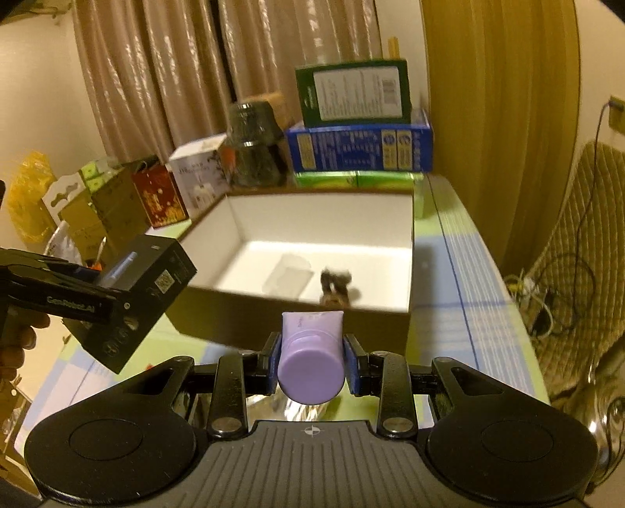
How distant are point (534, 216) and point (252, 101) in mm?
886

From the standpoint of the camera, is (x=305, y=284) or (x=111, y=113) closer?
(x=305, y=284)

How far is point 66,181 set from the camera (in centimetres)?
115.4

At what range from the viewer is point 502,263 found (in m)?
0.862

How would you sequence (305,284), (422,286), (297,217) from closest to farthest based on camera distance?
(422,286), (305,284), (297,217)

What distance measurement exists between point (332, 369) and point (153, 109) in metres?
1.835

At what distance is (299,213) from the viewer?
50.6 cm

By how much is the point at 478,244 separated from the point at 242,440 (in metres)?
0.539

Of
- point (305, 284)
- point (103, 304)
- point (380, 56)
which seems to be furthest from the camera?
point (380, 56)

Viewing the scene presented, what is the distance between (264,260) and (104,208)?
104.2cm

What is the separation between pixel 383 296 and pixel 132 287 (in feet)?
1.098

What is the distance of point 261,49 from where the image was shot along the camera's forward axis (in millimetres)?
1207

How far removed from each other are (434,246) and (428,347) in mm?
214

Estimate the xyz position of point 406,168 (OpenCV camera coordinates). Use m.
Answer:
(0.180, -0.192, 0.507)

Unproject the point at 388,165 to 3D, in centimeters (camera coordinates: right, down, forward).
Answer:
(14.7, -19.9, 51.7)

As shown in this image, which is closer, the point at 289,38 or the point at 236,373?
the point at 236,373

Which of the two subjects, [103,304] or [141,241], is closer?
[103,304]

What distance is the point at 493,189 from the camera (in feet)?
2.313

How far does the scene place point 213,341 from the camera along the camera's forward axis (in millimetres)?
400

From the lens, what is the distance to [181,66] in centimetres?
122.4

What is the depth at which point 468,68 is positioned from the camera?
1.661 ft

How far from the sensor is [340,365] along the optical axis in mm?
105

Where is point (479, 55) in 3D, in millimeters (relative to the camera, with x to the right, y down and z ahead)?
(409, -523, 474)
